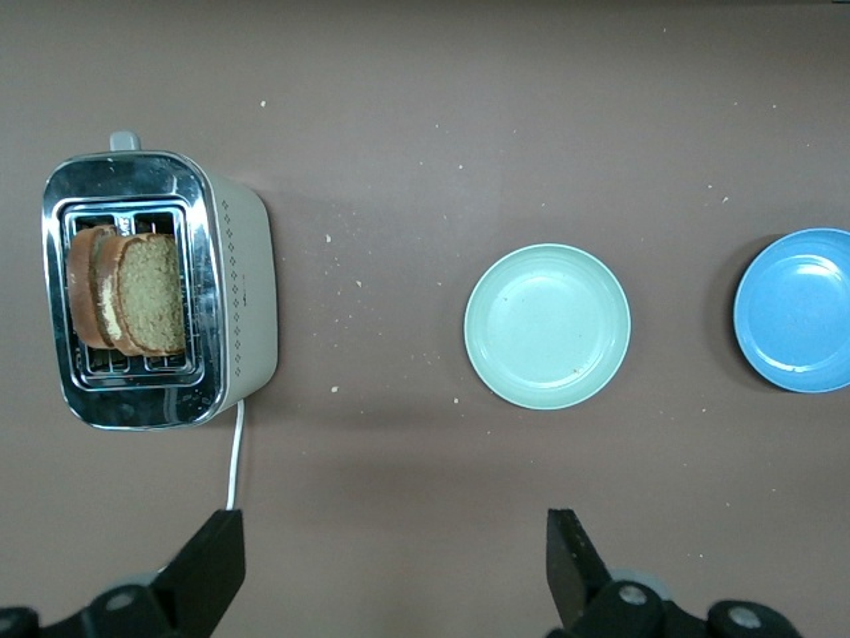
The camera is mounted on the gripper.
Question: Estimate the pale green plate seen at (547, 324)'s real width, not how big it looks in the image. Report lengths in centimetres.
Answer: 20.1 cm

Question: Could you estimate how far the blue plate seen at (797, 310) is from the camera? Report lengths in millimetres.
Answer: 626 mm

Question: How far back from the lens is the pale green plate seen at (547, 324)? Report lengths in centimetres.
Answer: 62.8 cm

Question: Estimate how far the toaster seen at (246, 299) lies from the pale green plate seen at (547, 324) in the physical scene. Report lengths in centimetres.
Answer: 34.8 cm

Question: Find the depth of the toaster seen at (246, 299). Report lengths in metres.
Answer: 0.517 m

